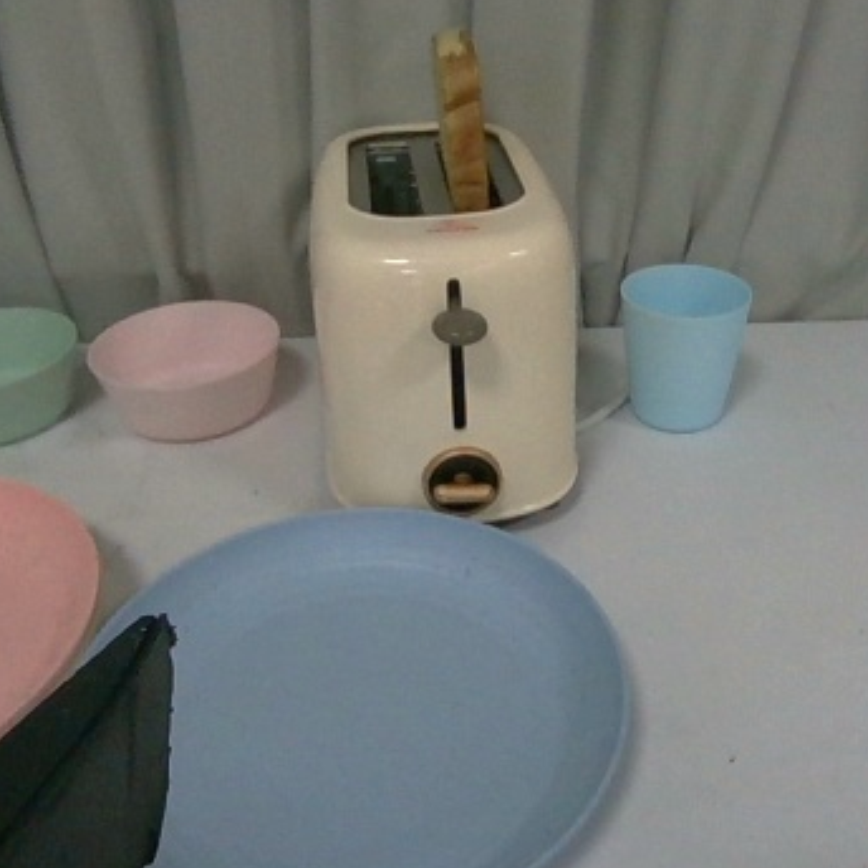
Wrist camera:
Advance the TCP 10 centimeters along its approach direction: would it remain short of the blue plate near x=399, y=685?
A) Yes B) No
A
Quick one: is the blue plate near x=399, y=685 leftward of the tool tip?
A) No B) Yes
B
